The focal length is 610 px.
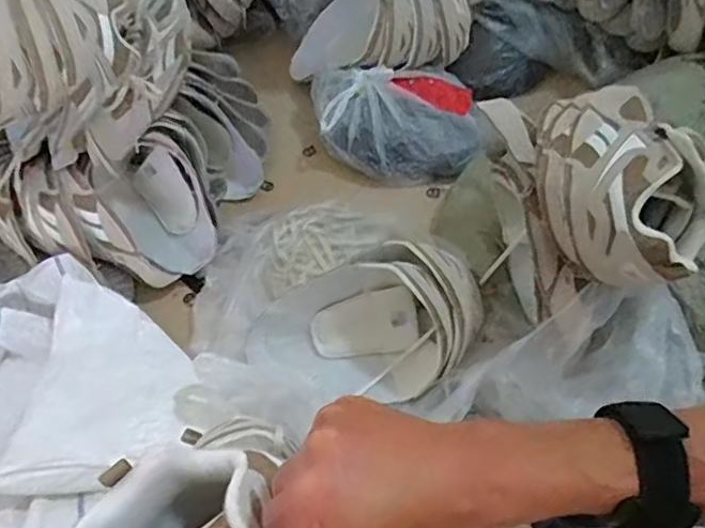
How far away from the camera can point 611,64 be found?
1025 millimetres

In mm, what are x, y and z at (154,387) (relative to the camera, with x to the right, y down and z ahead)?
(-240, 150, 752)

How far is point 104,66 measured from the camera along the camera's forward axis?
698 mm

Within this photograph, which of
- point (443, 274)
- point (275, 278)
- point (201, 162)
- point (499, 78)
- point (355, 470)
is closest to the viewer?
point (355, 470)

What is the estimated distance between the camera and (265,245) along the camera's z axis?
2.769 feet

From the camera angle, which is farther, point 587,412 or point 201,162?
point 201,162

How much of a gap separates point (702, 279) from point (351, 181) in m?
0.513

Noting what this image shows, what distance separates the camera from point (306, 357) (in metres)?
0.769

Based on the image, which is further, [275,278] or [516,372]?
[275,278]

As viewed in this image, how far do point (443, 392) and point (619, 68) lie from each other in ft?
2.183

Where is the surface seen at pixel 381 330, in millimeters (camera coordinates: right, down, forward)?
(37, 84, 772)

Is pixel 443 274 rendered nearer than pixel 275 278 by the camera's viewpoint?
Yes

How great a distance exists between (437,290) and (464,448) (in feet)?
1.431

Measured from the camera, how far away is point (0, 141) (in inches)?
33.66

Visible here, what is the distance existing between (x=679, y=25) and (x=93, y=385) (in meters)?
0.960

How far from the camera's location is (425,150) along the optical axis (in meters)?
0.937

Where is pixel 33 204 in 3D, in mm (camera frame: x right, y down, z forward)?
(-415, -77, 812)

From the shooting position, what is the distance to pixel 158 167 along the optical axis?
0.906m

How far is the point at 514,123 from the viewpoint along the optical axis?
66.8 centimetres

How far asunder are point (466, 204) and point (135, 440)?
528 millimetres

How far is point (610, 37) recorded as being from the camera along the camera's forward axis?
1024 millimetres

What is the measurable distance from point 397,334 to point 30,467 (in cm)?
44.1

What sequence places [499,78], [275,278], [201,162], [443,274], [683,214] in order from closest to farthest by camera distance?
[683,214] < [443,274] < [275,278] < [201,162] < [499,78]
